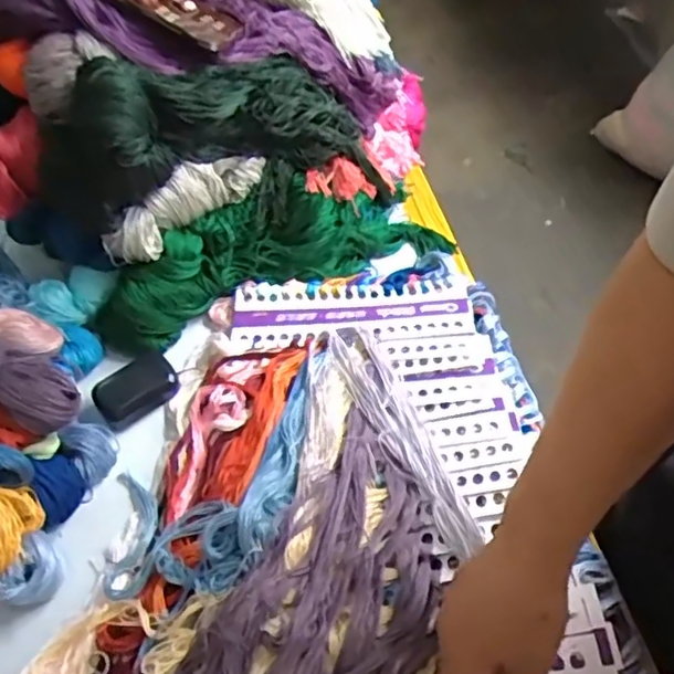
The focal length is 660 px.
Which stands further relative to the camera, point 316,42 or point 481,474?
point 316,42

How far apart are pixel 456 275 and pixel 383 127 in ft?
0.889

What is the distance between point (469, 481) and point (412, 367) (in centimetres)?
12.8

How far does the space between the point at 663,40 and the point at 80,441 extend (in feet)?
7.679

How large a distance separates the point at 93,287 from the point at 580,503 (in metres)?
0.502

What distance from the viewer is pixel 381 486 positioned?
1.795 ft

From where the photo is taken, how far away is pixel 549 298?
1.683 m

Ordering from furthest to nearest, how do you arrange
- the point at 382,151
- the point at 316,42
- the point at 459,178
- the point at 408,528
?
the point at 459,178 → the point at 382,151 → the point at 316,42 → the point at 408,528

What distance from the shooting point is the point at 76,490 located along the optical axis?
570 mm

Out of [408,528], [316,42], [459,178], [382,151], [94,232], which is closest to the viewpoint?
[408,528]

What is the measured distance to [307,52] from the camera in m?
0.681

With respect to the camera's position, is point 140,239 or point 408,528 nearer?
point 408,528

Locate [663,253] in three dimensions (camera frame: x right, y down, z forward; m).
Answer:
(0.165, -0.042, 0.333)

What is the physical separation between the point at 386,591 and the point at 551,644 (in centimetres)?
13.4

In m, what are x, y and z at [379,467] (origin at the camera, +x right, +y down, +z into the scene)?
(0.036, 0.110, 0.555)

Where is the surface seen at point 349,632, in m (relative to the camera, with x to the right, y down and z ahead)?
(0.009, 0.210, 0.468)

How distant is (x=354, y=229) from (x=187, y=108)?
0.721ft

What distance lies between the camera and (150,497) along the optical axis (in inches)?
23.17

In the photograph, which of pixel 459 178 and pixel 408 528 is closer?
pixel 408 528

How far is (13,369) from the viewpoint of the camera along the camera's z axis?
21.17 inches

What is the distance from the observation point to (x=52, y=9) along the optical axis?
583 millimetres

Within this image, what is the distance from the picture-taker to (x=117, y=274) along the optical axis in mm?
649

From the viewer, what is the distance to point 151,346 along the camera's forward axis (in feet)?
2.154
